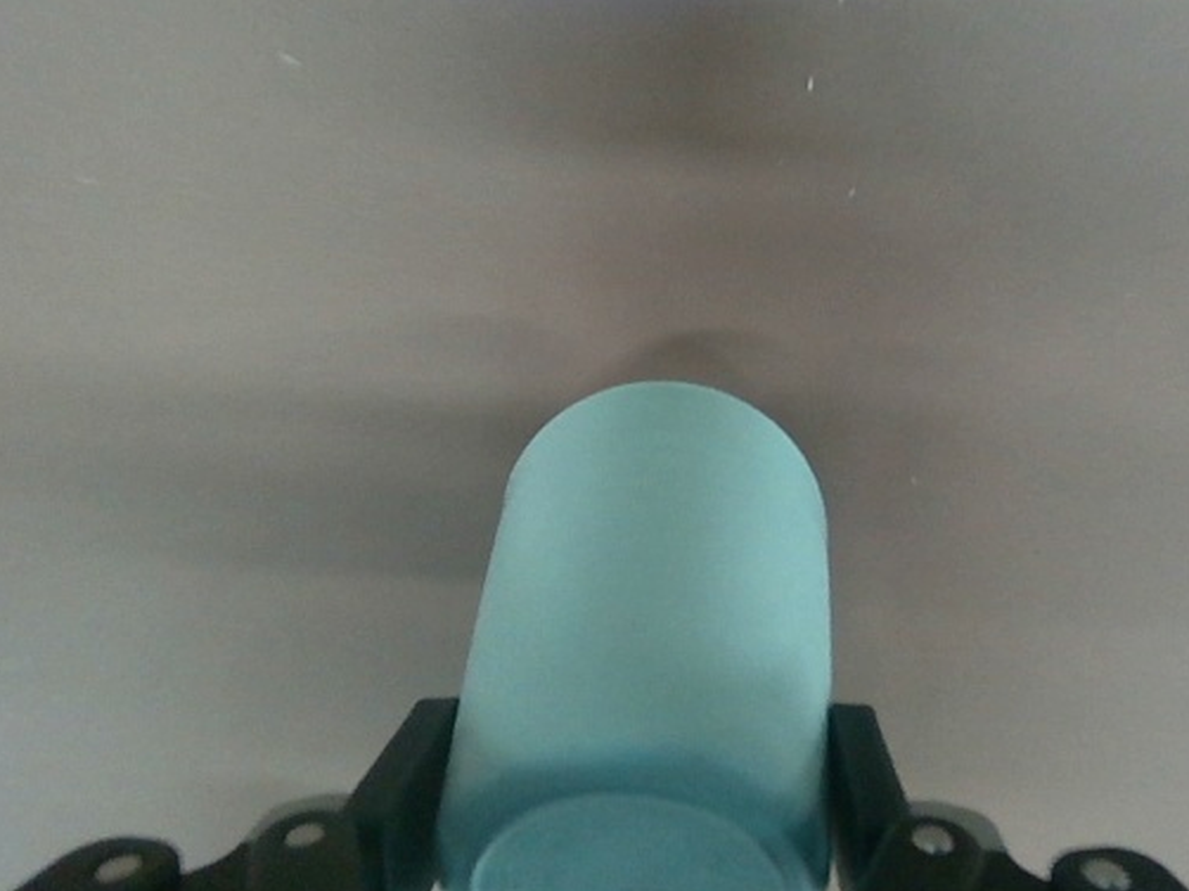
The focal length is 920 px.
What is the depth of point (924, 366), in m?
0.225
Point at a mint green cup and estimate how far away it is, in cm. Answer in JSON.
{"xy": [635, 823], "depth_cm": 11.6}
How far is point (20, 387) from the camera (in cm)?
23.1
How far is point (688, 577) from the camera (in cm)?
13.9
